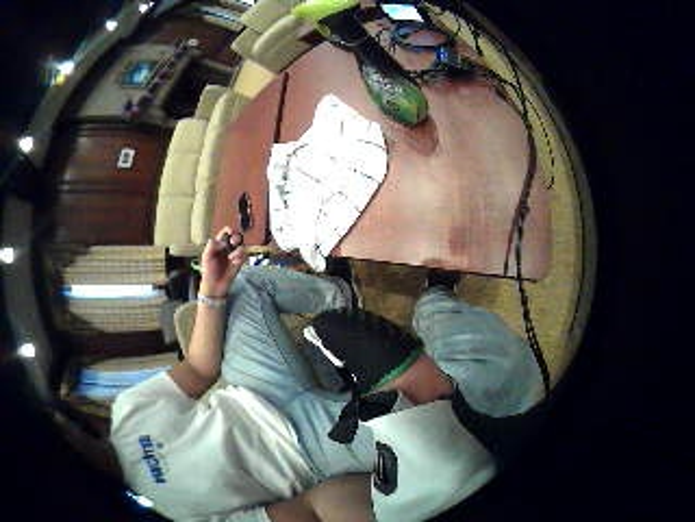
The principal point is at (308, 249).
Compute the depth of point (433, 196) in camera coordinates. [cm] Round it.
21
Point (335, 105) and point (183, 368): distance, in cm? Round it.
73
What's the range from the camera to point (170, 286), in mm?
1529
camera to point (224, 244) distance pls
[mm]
347
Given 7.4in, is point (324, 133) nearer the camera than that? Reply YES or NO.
NO
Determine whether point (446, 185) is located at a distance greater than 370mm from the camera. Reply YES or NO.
NO
